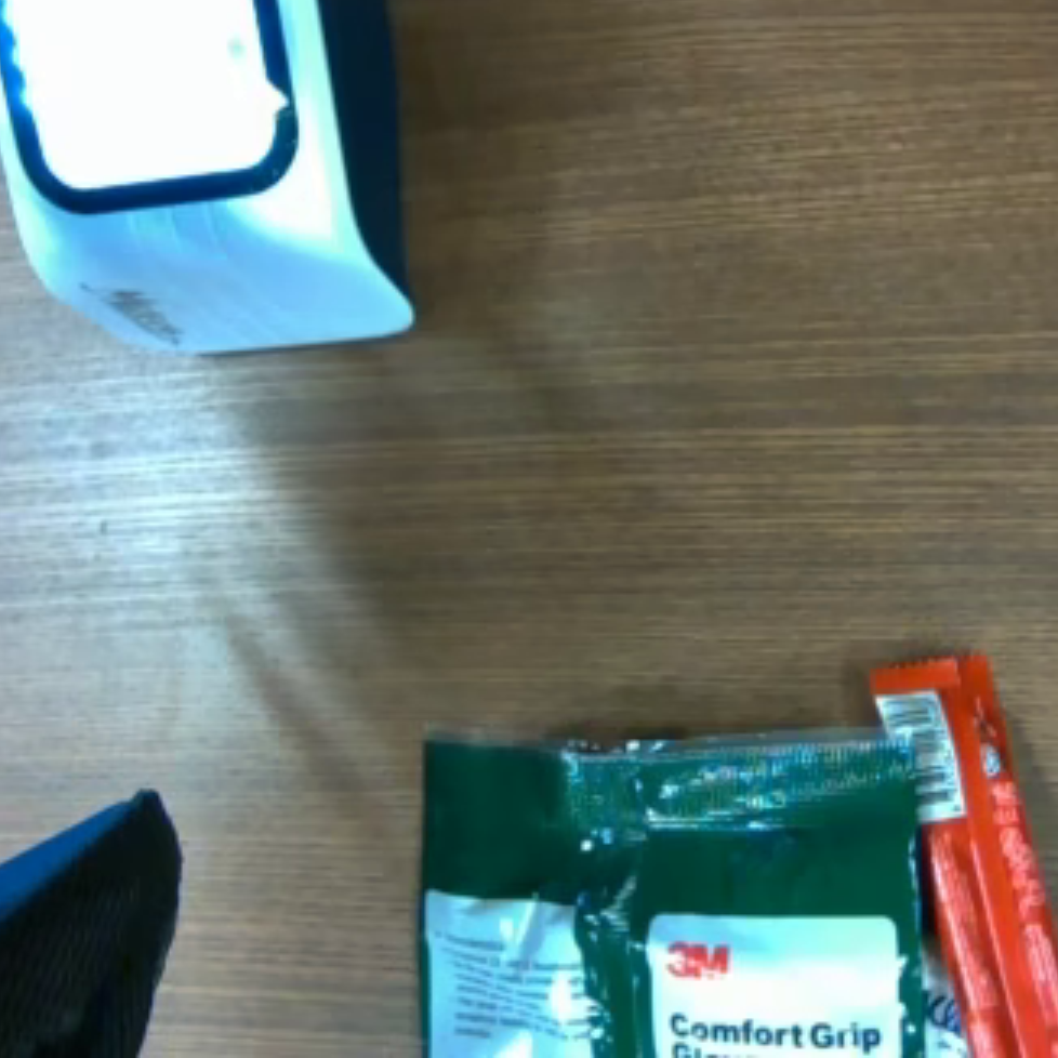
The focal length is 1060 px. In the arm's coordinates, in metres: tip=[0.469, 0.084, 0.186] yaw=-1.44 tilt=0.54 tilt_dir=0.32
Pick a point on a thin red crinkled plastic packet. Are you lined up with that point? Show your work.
Thin red crinkled plastic packet: at (936, 696)
Going straight down, the gripper lands at: (766, 671)
Gap right in the picture ~ 0.044 m
Gap up in the picture ~ -0.004 m
Picture right, in the arm's axes = (cos(yaw), sin(yaw)) = (cos(-1.44), sin(-1.44)) = (0.130, -0.991)
Picture up, in the arm's axes = (-sin(yaw), cos(yaw)) = (0.991, 0.130)
Move = gap right * picture right + gap up * picture up = 0.044 * (0.130, -0.991) + (-0.004) * (0.991, 0.130) = (0.002, -0.044) m
Target = tip + move = (0.469, 0.084) + (0.002, -0.044) = (0.471, 0.040) m
Length of the move = sqrt(0.002**2 + (-0.044)**2) = 0.044 m
Lined up (within 0.02 m)? 0.044 >= 0.02, so no
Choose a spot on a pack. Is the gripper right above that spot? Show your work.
Pack: at (670, 881)
Going straight down, the gripper lands at: (766, 671)
Gap right in the picture ~ -0.023 m
Gap up in the picture ~ -0.049 m
Picture right, in the arm's axes = (cos(yaw), sin(yaw)) = (cos(-1.44), sin(-1.44)) = (0.130, -0.991)
Picture up, in the arm's axes = (-sin(yaw), cos(yaw)) = (0.991, 0.130)
Move = gap right * picture right + gap up * picture up = -0.023 * (0.130, -0.991) + (-0.049) * (0.991, 0.130) = (-0.052, 0.016) m
Target = tip + move = (0.469, 0.084) + (-0.052, 0.016) = (0.417, 0.100) m
Length of the move = sqrt((-0.052)**2 + 0.016**2) = 0.054 m
Lined up (within 0.02 m)? 0.054 >= 0.02, so no
